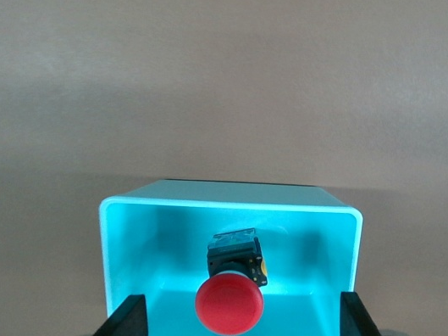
sideways offset of the blue bin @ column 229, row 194 from fingertips ... Left 1.2 cm
end effector to the red button axial ... 1.5 cm
claw alignment to the red button ... Left 1.0 cm / down 1.0 cm
forward distance from the fingertips along the tool axis to the blue bin ... 4.0 cm
